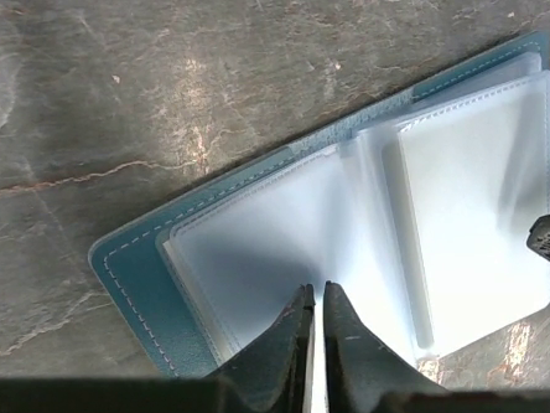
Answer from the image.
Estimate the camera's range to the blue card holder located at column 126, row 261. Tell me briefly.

It's roughly 121 mm from the lens.

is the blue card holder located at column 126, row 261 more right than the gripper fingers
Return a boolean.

false

